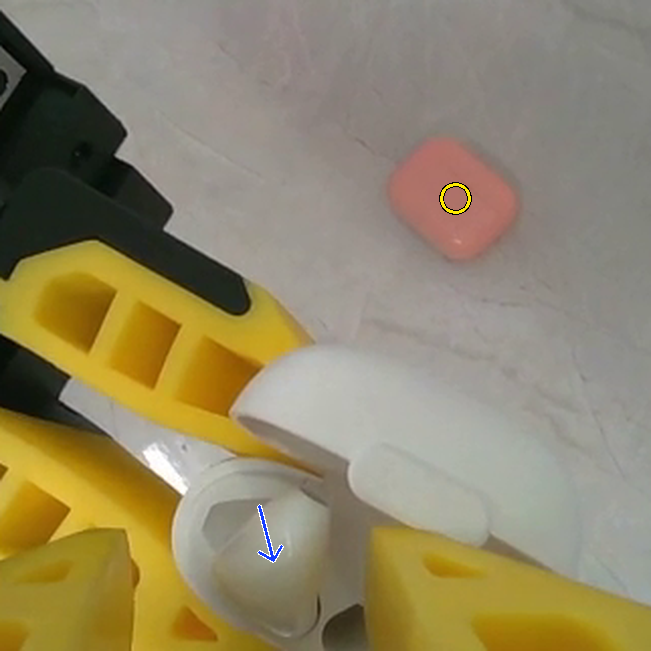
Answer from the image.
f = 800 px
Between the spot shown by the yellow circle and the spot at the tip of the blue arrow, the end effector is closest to the spot at the tip of the blue arrow.
